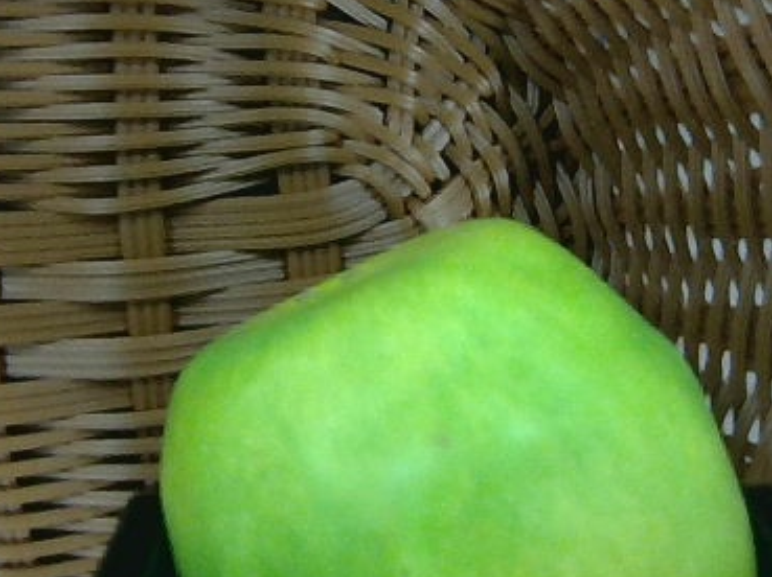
Prompt: my fingertips and the apple, less than 20 mm apart?
Response: Nope.

